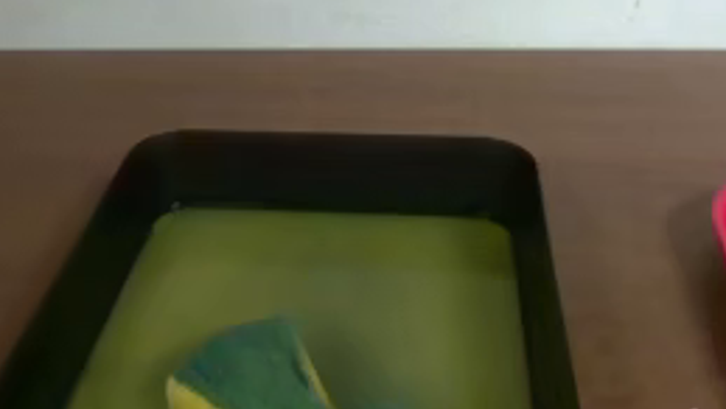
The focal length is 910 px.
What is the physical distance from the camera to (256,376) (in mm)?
316

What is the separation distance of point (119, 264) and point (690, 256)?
0.844 feet

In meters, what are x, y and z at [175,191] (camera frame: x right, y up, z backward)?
(-0.094, 0.007, -0.449)

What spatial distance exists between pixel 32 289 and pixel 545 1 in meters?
0.384

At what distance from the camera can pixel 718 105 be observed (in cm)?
54.9

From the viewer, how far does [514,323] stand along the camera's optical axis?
0.379m

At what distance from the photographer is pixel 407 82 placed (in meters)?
0.585

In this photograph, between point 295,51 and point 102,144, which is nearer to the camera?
point 102,144

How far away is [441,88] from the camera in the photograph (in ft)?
1.889

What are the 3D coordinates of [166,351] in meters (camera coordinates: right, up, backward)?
(-0.079, -0.058, -0.364)

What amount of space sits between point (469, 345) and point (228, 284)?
0.109 meters

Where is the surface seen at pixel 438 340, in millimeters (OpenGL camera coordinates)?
(30, -54, -370)

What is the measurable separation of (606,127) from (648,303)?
160 millimetres

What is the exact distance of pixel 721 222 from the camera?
1.359 feet

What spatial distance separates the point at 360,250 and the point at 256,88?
19.8 cm

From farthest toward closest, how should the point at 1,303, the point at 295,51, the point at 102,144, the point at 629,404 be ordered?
the point at 295,51, the point at 102,144, the point at 1,303, the point at 629,404

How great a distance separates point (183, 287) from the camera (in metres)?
0.399

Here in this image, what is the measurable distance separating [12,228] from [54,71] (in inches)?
7.92

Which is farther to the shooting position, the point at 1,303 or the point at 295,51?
the point at 295,51

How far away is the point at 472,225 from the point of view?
0.438 m

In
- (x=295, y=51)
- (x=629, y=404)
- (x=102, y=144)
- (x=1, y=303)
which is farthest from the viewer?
(x=295, y=51)

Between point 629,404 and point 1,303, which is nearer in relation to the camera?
point 629,404

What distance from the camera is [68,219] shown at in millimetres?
455
